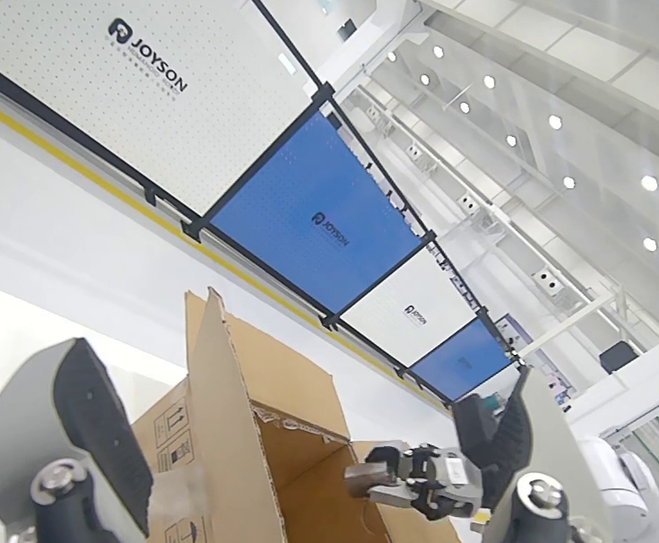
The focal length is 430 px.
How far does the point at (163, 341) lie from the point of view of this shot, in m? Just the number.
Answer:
1.8
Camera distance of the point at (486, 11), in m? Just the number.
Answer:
6.4
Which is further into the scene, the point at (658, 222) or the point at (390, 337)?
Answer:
point at (658, 222)
